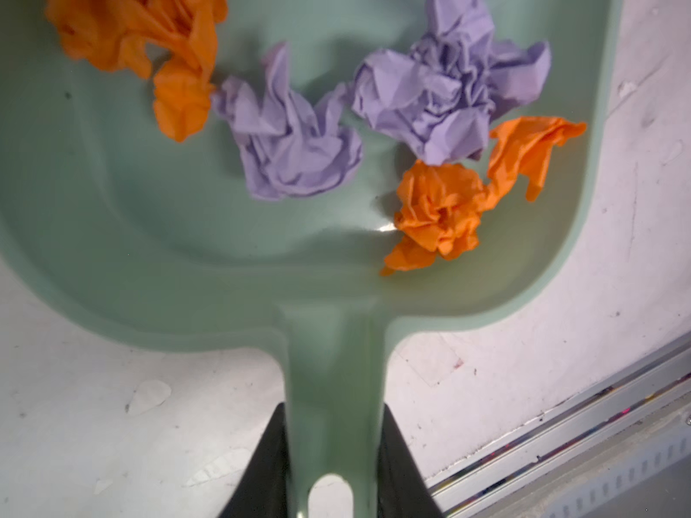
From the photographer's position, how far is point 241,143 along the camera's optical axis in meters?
0.077

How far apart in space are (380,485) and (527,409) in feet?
0.421

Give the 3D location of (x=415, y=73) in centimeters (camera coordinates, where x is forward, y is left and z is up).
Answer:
(8.0, -1.9, 4.7)

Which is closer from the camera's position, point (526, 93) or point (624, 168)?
point (526, 93)

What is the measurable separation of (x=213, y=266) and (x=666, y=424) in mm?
304

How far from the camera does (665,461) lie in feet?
0.752

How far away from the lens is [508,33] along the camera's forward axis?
0.091 metres

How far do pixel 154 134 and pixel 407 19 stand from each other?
0.078 m

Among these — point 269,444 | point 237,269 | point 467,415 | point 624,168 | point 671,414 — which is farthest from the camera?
point 671,414

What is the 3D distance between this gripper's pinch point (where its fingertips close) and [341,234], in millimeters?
58

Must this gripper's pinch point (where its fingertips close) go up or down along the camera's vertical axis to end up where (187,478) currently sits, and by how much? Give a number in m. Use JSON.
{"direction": "down", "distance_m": 0.037}

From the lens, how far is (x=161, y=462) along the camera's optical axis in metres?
0.116

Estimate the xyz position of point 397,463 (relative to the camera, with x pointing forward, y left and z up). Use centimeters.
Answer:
(7.0, -1.2, -4.5)

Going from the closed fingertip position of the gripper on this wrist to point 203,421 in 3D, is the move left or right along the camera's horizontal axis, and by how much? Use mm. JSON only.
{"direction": "left", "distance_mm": 52}

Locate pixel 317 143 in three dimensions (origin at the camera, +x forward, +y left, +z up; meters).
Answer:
(0.082, 0.008, 0.031)

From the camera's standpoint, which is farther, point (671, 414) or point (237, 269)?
point (671, 414)

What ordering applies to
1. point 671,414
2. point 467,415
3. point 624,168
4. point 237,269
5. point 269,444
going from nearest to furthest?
point 269,444 → point 237,269 → point 624,168 → point 467,415 → point 671,414

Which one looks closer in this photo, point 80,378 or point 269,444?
point 269,444

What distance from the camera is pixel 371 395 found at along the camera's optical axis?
0.077 m

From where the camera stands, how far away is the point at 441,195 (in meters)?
0.087

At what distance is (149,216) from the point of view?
0.085m

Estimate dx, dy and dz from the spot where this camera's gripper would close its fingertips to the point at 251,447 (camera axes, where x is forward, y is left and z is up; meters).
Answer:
(0.030, 0.036, -0.026)

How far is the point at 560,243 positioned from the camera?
80mm

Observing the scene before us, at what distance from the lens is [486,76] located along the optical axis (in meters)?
0.082

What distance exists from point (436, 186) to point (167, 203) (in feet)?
0.264

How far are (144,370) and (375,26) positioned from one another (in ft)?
0.418

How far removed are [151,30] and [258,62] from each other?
0.082ft
